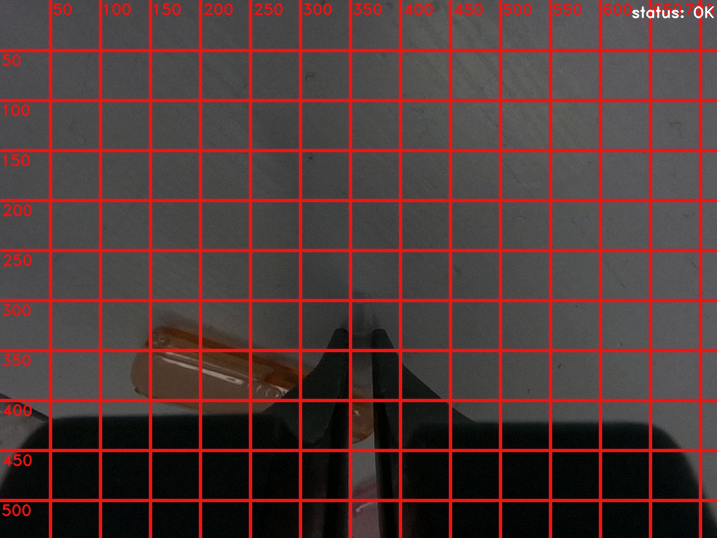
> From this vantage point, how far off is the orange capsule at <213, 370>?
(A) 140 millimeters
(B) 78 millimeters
A
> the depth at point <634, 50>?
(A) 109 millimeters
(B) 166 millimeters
A
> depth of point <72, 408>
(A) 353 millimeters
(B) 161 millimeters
B
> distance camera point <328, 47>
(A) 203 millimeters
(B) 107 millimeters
B
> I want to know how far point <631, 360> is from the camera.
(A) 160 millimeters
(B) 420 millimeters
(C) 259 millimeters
A
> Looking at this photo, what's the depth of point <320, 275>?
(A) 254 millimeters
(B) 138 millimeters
B
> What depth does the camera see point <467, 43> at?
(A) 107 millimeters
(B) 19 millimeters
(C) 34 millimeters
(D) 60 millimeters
A
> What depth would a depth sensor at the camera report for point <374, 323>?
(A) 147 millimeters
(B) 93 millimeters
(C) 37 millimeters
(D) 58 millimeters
A
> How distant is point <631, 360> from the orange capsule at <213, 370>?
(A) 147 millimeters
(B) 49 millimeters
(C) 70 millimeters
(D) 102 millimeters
A
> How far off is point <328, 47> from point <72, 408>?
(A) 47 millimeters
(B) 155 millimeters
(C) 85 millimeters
B
